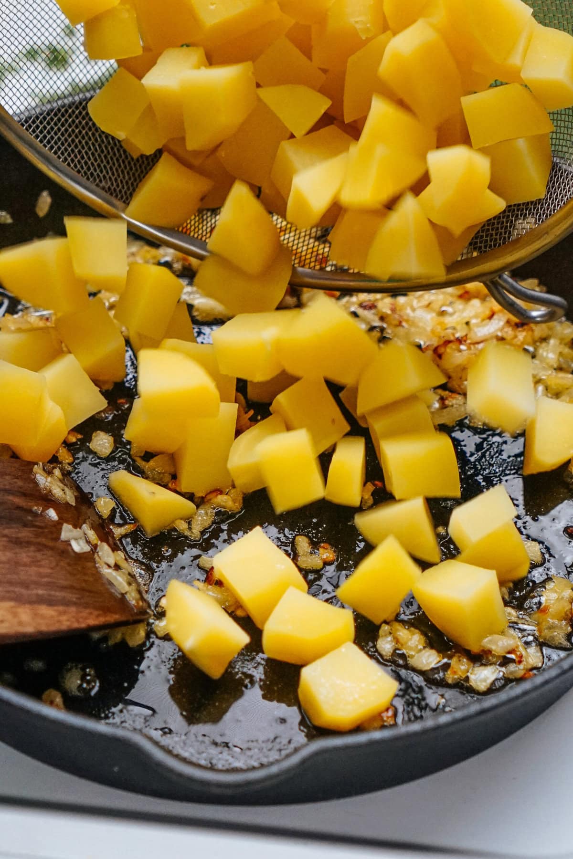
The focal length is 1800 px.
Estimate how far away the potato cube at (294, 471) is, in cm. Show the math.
Edges: (279, 433), (302, 507)
Real size ≈ 2.0 cm
Size in pixels = √((302 − 279)² + (507 − 433)²) = 77 px
Depth = focal length × real size ÷ size in pixels = 1800 × 2.0 ÷ 77 = 46.8 cm
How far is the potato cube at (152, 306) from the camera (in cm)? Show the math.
Edges: (154, 265), (131, 336)
Real size ≈ 2.0 cm
Size in pixels = √((154 − 131)² + (336 − 265)²) = 75 px
Depth = focal length × real size ÷ size in pixels = 1800 × 2.0 ÷ 75 = 48.0 cm
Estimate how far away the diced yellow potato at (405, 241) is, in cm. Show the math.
Edges: (408, 192), (408, 279)
Real size ≈ 2.2 cm
Size in pixels = 279 − 192 = 87 px
Depth = focal length × real size ÷ size in pixels = 1800 × 2.2 ÷ 87 = 45.5 cm
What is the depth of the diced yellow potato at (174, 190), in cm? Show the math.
Edges: (182, 164), (143, 224)
Real size ≈ 1.9 cm
Size in pixels = √((182 − 143)² + (224 − 164)²) = 72 px
Depth = focal length × real size ÷ size in pixels = 1800 × 1.9 ÷ 72 = 47.5 cm
